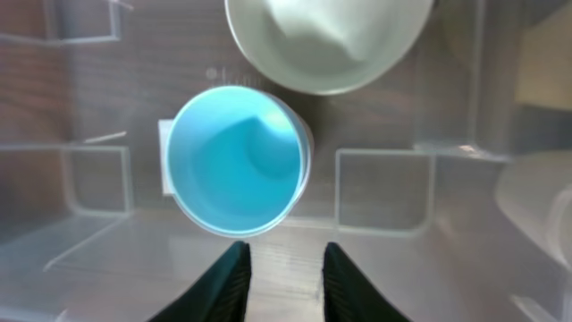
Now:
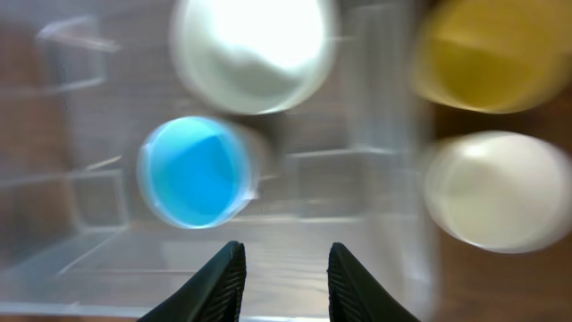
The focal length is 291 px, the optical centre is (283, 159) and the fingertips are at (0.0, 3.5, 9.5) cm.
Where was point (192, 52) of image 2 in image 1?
[237, 8]
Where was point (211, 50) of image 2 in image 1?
[264, 9]
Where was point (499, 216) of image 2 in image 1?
out of view
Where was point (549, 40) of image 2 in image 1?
out of view
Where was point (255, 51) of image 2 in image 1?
[315, 19]
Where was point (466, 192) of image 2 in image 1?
out of view
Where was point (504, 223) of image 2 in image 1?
out of view
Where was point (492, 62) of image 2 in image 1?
out of view
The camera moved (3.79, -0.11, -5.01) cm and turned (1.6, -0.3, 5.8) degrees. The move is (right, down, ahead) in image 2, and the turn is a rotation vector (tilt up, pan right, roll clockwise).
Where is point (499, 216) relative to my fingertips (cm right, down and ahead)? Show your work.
Match in image 1: out of view, so can't triangulate
Estimated depth ≈ 19.2 cm
Right of the camera ≈ 14.4 cm
Down from the camera ≈ 3.8 cm
Offset = (right, down, depth) − fingertips = (14.4, 3.8, 19.2) − (0.0, 3.5, 9.5) = (14.4, 0.3, 9.7) cm
If I closed now, would that point be between the fingertips? no
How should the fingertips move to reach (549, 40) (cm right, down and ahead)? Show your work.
Match in image 1: out of view, so can't triangulate
Estimated depth ≈ 17.2 cm
Right of the camera ≈ 15.9 cm
Down from the camera ≈ -7.1 cm
Offset = (right, down, depth) − fingertips = (15.9, -7.1, 17.2) − (0.0, 3.5, 9.5) = (15.9, -10.6, 7.7) cm
If I closed now, would that point be between the fingertips? no
